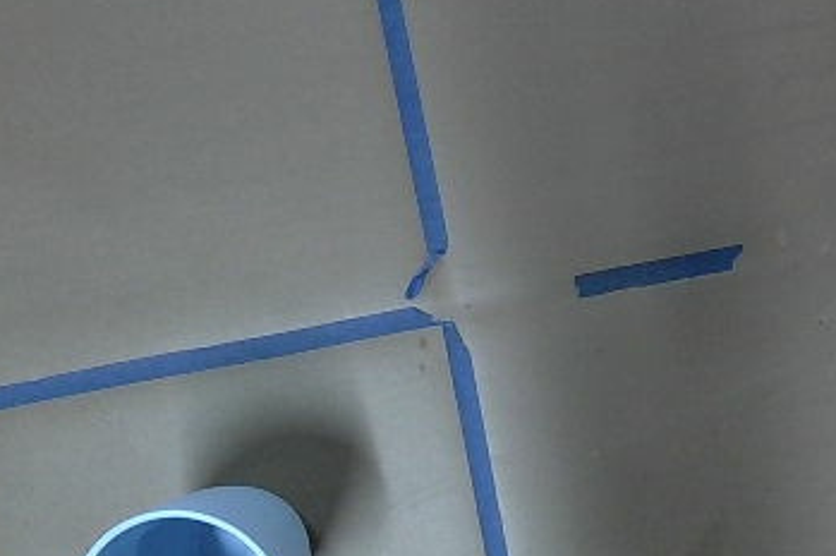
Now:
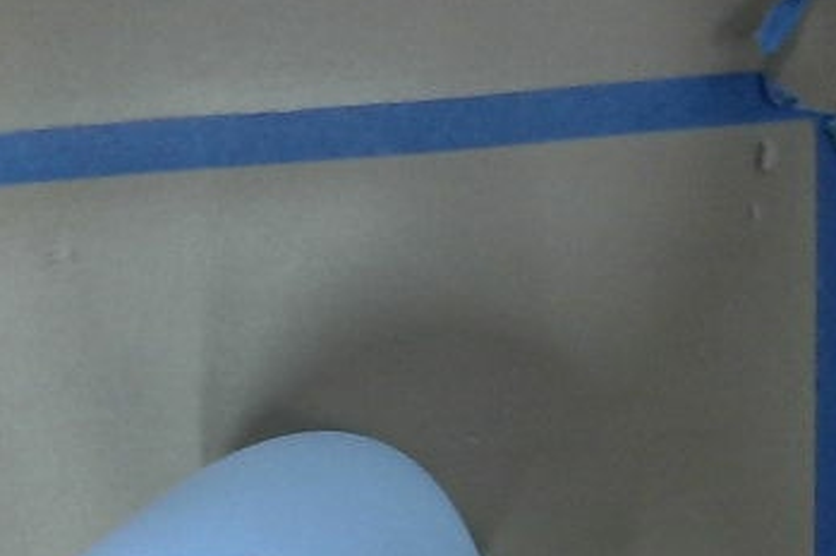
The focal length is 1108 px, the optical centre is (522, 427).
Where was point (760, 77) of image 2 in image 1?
[415, 309]
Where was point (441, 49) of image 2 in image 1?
[273, 313]
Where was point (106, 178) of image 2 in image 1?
[132, 383]
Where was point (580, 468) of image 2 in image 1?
[361, 494]
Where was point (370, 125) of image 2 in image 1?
[245, 348]
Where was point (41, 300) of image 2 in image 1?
[106, 441]
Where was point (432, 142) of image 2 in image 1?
[274, 353]
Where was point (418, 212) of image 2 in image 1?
[271, 384]
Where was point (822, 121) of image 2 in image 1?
[446, 324]
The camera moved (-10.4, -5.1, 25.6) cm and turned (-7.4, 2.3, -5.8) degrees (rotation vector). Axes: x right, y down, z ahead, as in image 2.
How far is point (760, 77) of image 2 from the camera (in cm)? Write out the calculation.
In image 1: (415, 309)
Lens distortion: small
With the camera's turn undone = (415, 309) rotated by (7.4, -2.3, 5.8) degrees = (387, 148)
Shift in x = 387 - 760 = -373 px
Pixels from centre = 387 - 522 = -135 px
Depth = (focal length · move right - pixels from centre · move ahead) / shift = (1108 · (-10.4) - (-135) · 25.6) / (-373) = (-11523.2 - (-3456)) / (-373) = -8067.2 / (-373) = 21.6 cm
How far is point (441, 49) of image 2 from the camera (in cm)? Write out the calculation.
In image 1: (273, 313)
Lens distortion: small
With the camera's turn undone = (273, 313) rotated by (7.4, -2.3, 5.8) degrees = (240, 136)
Shift in x = 240 - 441 = -201 px
Pixels from centre = 240 - 522 = -282 px
Depth = (focal length · move right - pixels from centre · move ahead) / shift = (1108 · (-10.4) - (-282) · 25.6) / (-201) = (-11523.2 - (-7219.2)) / (-201) = -4304 / (-201) = 21.4 cm
